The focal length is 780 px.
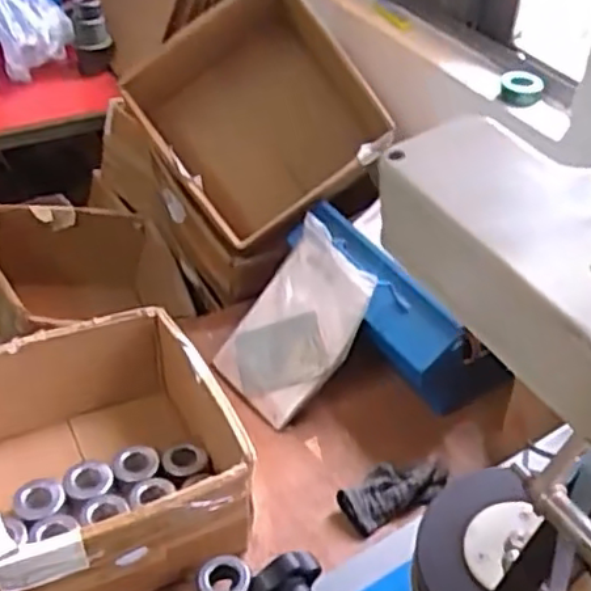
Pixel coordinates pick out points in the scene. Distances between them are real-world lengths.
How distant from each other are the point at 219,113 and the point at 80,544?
34.00 inches

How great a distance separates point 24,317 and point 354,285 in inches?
20.78

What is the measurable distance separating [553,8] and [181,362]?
0.802 m

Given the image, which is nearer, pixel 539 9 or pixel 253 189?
pixel 539 9

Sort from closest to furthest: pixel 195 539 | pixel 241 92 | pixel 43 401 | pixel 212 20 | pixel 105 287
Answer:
pixel 195 539 < pixel 43 401 < pixel 212 20 < pixel 241 92 < pixel 105 287

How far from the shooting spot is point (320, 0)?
153.3cm

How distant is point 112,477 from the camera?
102.1 centimetres

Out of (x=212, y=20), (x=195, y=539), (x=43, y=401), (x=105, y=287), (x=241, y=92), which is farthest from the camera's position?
(x=105, y=287)

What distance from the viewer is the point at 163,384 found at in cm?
113.3

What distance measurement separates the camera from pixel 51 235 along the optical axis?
154.3 cm

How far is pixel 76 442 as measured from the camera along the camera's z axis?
111.5cm

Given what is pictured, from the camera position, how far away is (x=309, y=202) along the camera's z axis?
124.3cm

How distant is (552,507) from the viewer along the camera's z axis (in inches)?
10.83

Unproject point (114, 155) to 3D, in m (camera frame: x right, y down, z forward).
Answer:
(-0.406, -0.313, 1.810)

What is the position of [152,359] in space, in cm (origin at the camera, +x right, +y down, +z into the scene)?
(-20.2, 9.2, 111.4)

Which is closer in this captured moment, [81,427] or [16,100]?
[81,427]

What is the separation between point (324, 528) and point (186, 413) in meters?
0.264

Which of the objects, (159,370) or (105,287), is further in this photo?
(105,287)

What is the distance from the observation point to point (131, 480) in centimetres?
102.4

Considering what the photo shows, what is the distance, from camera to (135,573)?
88.2 cm

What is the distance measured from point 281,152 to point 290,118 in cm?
6.7

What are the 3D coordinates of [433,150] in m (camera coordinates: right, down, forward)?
(0.044, -0.046, 0.249)

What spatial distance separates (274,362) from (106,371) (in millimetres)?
246
